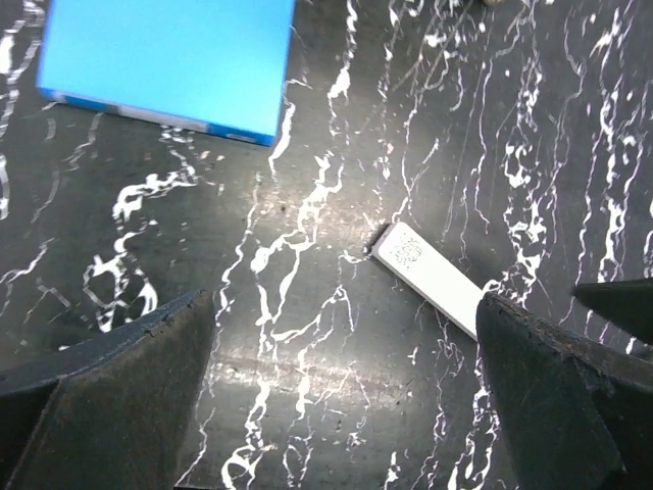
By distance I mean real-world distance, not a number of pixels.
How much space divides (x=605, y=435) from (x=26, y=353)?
360 millimetres

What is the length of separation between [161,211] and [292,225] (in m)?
0.100

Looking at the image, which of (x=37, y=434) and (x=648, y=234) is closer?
(x=37, y=434)

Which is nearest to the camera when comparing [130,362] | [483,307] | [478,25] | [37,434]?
[37,434]

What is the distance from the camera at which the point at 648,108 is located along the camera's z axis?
18.00 inches

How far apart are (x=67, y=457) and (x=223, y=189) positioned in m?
0.289

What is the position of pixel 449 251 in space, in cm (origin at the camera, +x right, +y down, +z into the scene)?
(11.3, 0.6, 39.9)

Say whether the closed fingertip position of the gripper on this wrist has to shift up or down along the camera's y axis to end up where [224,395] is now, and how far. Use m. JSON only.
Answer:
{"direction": "down", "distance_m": 0.100}

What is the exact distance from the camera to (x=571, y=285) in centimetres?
43.2

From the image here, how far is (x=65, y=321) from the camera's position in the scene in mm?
325

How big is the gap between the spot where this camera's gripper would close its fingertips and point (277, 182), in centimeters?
22.8

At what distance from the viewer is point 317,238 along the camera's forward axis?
369 mm

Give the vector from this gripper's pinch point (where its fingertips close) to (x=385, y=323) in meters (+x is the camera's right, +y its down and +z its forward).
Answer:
(0.046, 0.049, 0.234)

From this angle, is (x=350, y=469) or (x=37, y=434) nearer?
(x=37, y=434)

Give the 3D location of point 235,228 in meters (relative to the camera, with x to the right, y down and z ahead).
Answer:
(-0.071, -0.013, 0.353)

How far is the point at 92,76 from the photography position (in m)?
0.311

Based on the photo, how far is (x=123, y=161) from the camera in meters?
0.334

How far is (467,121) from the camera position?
403 millimetres

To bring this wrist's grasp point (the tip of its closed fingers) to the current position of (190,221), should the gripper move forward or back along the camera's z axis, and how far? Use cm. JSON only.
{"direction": "forward", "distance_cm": 19.6}

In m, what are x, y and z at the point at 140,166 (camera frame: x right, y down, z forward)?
(-0.138, -0.058, 0.336)

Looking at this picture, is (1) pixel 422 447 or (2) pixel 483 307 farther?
(1) pixel 422 447

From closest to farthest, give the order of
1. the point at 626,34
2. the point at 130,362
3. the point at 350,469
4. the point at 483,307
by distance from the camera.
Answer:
the point at 130,362 → the point at 483,307 → the point at 350,469 → the point at 626,34

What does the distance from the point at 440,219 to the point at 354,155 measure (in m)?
0.098

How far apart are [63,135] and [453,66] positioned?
0.325m

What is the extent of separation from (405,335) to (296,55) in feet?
0.838

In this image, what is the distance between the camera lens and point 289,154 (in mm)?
363

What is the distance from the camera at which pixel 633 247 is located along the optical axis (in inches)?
17.80
